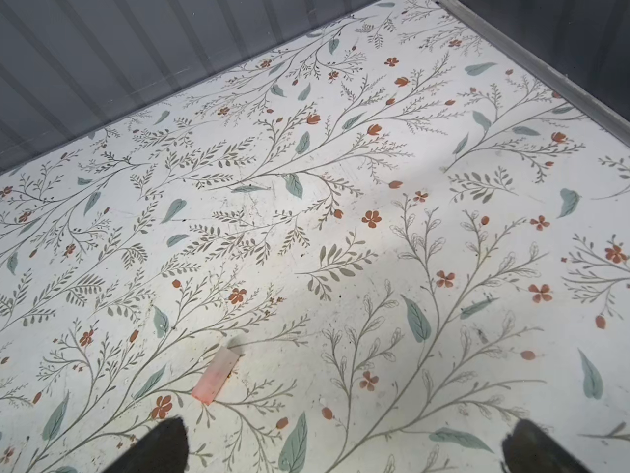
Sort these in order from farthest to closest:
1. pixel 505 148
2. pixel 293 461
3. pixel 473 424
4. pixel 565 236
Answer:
pixel 505 148
pixel 565 236
pixel 293 461
pixel 473 424

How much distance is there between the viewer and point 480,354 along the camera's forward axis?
0.199 meters

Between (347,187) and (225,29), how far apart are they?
332 mm

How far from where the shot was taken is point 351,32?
44.5cm

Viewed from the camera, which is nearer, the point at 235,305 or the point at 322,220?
the point at 235,305

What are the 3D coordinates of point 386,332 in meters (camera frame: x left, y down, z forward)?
(-0.050, 0.063, 0.225)

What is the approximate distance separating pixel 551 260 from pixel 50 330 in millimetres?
419

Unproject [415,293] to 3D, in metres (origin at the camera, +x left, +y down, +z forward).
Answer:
(-0.073, 0.039, 0.234)

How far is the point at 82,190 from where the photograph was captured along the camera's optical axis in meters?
0.422

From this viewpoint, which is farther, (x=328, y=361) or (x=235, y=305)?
(x=235, y=305)

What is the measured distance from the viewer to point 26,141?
521mm

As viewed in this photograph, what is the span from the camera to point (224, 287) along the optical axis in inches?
11.31

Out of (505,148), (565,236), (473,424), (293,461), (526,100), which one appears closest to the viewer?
(473,424)

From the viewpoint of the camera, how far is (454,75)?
345mm

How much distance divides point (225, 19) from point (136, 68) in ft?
0.457

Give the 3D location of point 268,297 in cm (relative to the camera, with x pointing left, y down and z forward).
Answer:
(3.6, 4.7, 26.9)

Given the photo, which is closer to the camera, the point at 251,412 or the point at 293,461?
the point at 293,461

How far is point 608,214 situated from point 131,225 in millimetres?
426

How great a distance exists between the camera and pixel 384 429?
0.639ft

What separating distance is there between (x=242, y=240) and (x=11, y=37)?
38.9 cm

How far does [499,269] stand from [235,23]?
467mm

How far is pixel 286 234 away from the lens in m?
0.298

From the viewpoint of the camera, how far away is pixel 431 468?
0.581ft
